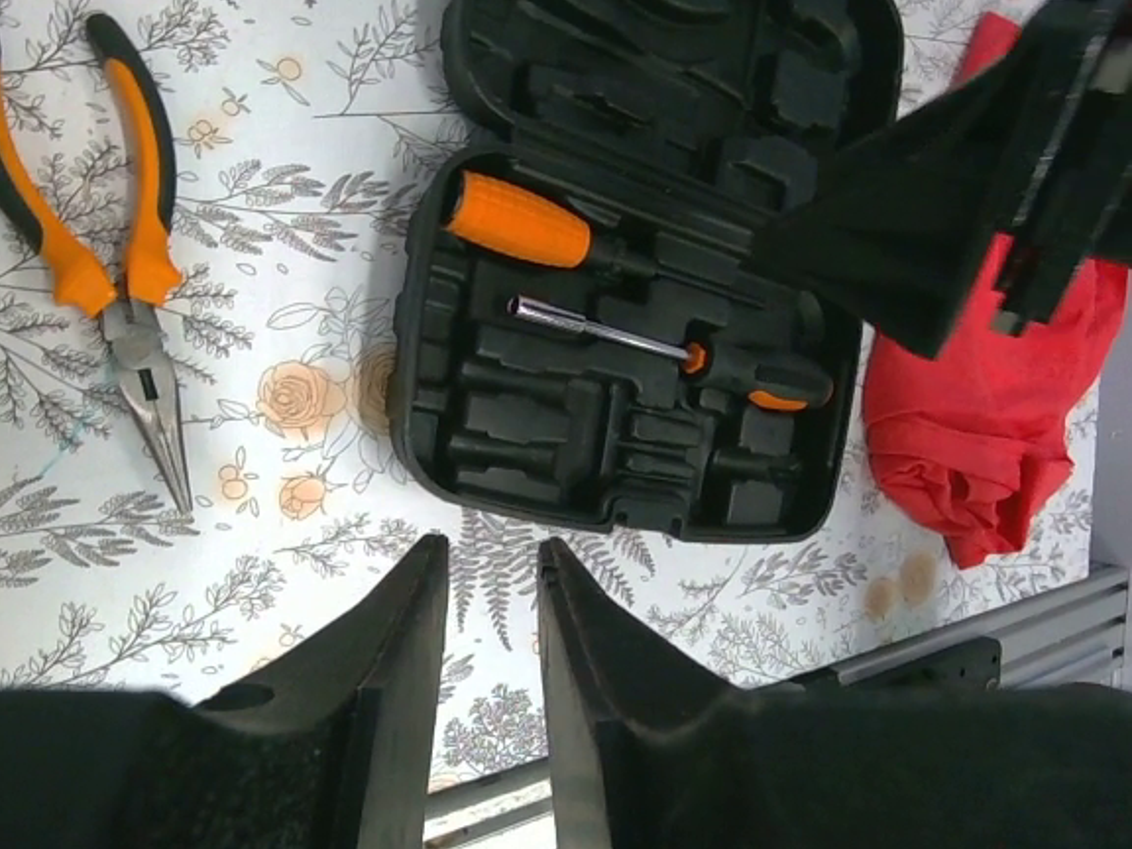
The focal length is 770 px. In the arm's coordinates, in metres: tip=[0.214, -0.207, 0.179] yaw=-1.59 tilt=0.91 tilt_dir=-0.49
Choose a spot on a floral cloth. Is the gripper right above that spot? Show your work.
Floral cloth: pixel (38, 565)
Going straight down, the gripper lands at: (275, 471)
Offset right in the picture ≈ -0.080 m
Offset up in the picture ≈ -0.028 m
Picture right, in the arm's axes = (cos(yaw), sin(yaw)) = (cos(-1.59), sin(-1.59)) = (-0.019, -1.000)
Picture up, in the arm's axes = (-sin(yaw), cos(yaw)) = (1.000, -0.019)
Move = offset right × picture right + offset up × picture up = -0.080 × (-0.019, -1.000) + (-0.028) × (1.000, -0.019) = (-0.026, 0.081) m
Target = tip + move = (0.214, -0.207) + (-0.026, 0.081) = (0.188, -0.126) m
Distance to move = √((-0.026)² + 0.081²) = 0.085 m
Lined up (within 0.02 m)? 0.085 ≥ 0.02, so no
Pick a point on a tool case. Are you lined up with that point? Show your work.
Tool case: pixel (671, 109)
Going straight down, the gripper lands at: (275, 471)
Offset right in the picture ≈ 0.184 m
Offset up in the picture ≈ 0.164 m
Picture right, in the arm's axes = (cos(yaw), sin(yaw)) = (cos(-1.59), sin(-1.59)) = (-0.019, -1.000)
Picture up, in the arm's axes = (-sin(yaw), cos(yaw)) = (1.000, -0.019)
Move = offset right × picture right + offset up × picture up = 0.184 × (-0.019, -1.000) + 0.164 × (1.000, -0.019) = (0.161, -0.187) m
Target = tip + move = (0.214, -0.207) + (0.161, -0.187) = (0.375, -0.394) m
Distance to move = √(0.161² + (-0.187)²) = 0.247 m
Lined up (within 0.02 m)? 0.247 ≥ 0.02, so no
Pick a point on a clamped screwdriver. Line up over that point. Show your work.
Clamped screwdriver: pixel (500, 217)
Going straight down, the gripper lands at: (275, 471)
Offset right in the picture ≈ 0.079 m
Offset up in the picture ≈ 0.098 m
Picture right, in the arm's axes = (cos(yaw), sin(yaw)) = (cos(-1.59), sin(-1.59)) = (-0.019, -1.000)
Picture up, in the arm's axes = (-sin(yaw), cos(yaw)) = (1.000, -0.019)
Move = offset right × picture right + offset up × picture up = 0.079 × (-0.019, -1.000) + 0.098 × (1.000, -0.019) = (0.096, -0.081) m
Target = tip + move = (0.214, -0.207) + (0.096, -0.081) = (0.310, -0.288) m
Distance to move = √(0.096² + (-0.081)²) = 0.126 m
Lined up already (within 0.02 m)? 0.126 ≥ 0.02, so no
